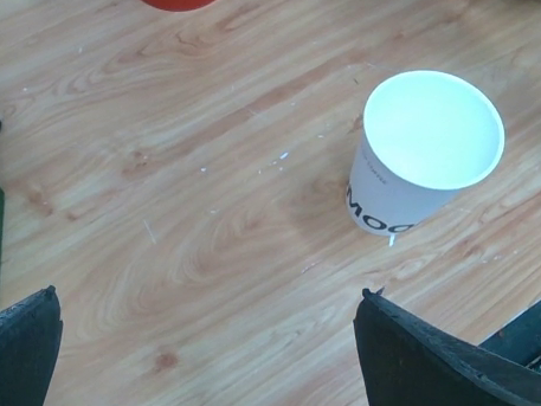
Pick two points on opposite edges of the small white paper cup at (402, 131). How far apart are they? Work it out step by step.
Real size ≈ 8.4 cm
Edges: (374, 90), (448, 199)
Apparent size = sqrt((448 - 374)^2 + (199 - 90)^2) = 132 px
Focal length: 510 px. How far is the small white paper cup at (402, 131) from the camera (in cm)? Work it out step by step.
Distance from the camera = focal length * real size / apparent size = 510 * 8.4 / 132 = 32.5 cm
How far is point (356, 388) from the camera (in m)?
0.370
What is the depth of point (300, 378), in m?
0.373
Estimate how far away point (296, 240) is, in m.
0.412
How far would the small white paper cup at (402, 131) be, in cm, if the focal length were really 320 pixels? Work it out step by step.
Distance from the camera = focal length * real size / apparent size = 320 * 8.4 / 132 = 20.4 cm
